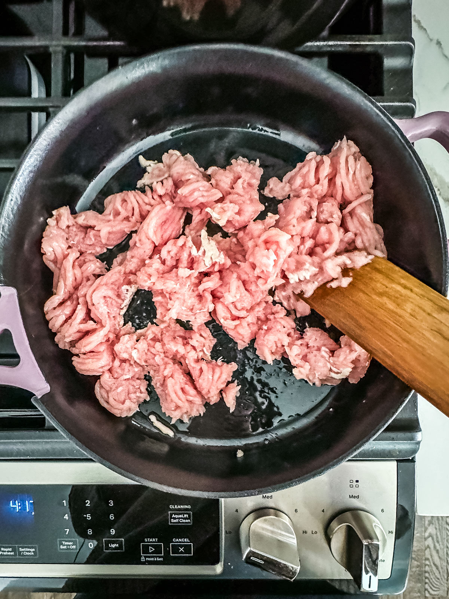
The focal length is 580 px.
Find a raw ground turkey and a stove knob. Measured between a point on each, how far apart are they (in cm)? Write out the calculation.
Raw ground turkey: pixel (209, 275), depth ≈ 43.1 cm
Stove knob: pixel (358, 546), depth ≈ 39.2 cm
Gap across the image ≈ 20.9 cm
Depth gap = 43.1 − 39.2 = 3.9 cm
Distance = √(gap across the image² + depth gap²) = √(20.9² + 3.9²) = 21.3 cm
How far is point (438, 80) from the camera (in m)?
0.48
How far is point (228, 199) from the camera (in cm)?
42.8
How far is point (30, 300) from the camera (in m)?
0.42
